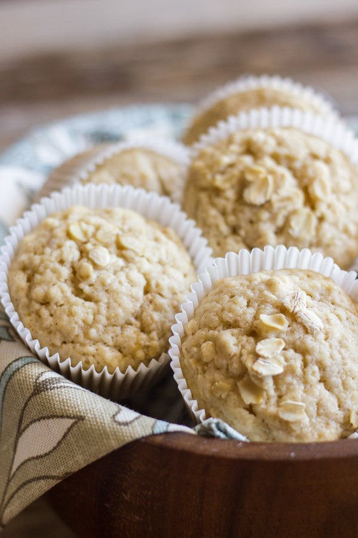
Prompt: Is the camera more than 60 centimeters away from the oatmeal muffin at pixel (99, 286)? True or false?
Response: false

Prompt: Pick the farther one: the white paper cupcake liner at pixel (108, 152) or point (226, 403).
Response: the white paper cupcake liner at pixel (108, 152)

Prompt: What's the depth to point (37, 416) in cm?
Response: 26.2 centimeters

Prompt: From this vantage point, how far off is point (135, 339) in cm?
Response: 28.2 centimeters

